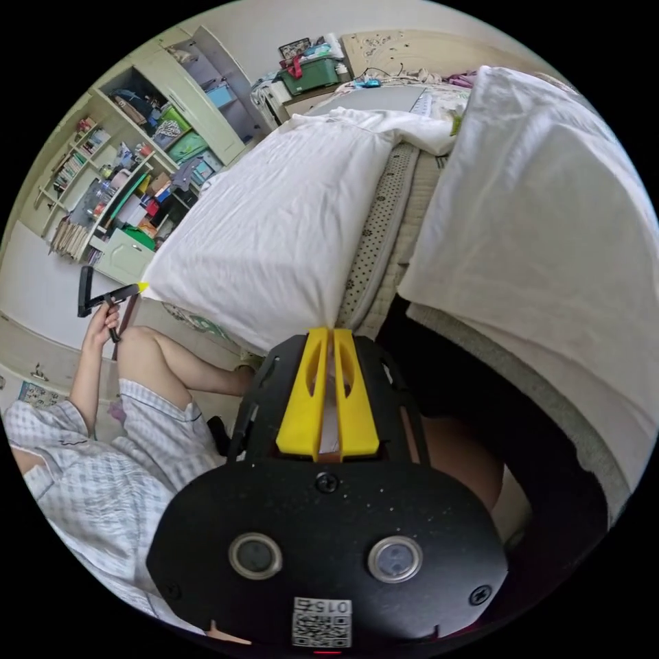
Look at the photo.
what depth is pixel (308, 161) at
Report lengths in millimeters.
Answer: 299 millimeters.
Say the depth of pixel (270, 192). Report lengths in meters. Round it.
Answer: 0.30 meters.
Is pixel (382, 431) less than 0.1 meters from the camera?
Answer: Yes.
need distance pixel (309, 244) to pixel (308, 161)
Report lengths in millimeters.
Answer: 255 millimeters.
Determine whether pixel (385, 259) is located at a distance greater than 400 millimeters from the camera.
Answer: No.
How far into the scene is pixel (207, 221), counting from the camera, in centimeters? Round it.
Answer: 35 centimeters.
